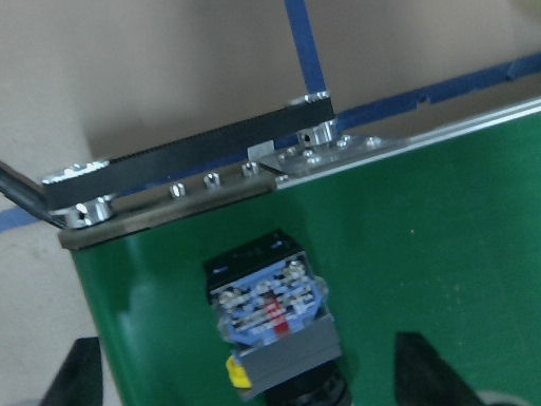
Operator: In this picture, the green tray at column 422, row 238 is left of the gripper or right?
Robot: Right
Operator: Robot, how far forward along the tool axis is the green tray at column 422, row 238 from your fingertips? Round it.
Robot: ~3 centimeters
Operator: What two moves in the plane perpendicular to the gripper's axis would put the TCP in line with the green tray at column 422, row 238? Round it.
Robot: 7 centimeters to the right, 3 centimeters up
